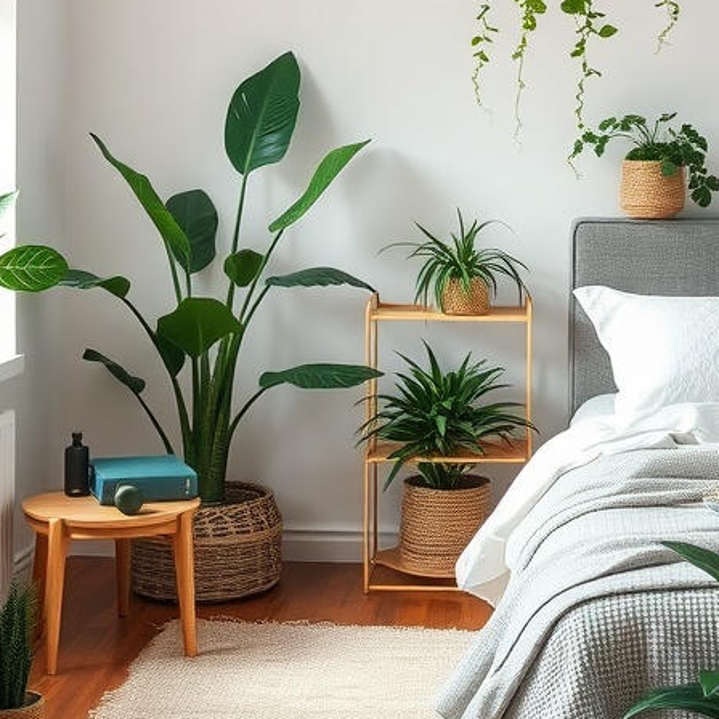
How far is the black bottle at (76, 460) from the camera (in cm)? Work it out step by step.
Endpoints: (76, 431), (76, 497)
Physical span ~ 18.3 cm
Span in the image = 497 - 431 = 66 px
Focal length ~ 1530 px
Distance = focal length * physical span / span in the image = 1530 * 18.3 / 66 = 424.2 cm
